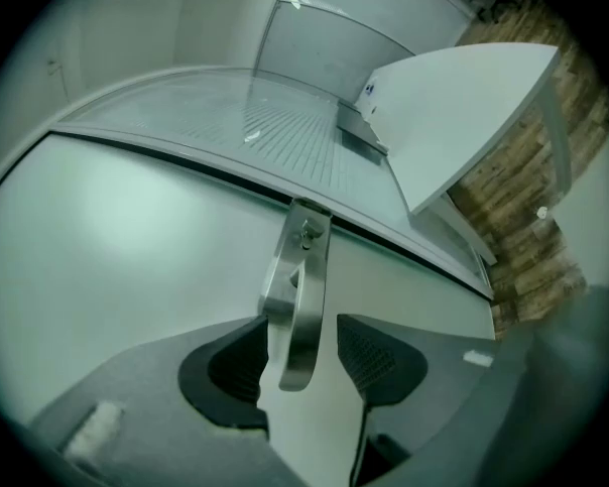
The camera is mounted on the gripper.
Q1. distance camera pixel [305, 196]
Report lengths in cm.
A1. It's about 24.1 cm away.

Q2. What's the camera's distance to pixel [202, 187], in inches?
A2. I'd estimate 7.8 in.

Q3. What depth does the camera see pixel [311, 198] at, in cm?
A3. I'd say 24.4 cm.

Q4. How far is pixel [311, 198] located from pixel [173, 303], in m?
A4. 0.233 m

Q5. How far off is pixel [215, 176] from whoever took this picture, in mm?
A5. 215 mm or so.

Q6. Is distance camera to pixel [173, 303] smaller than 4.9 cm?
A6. Nope.

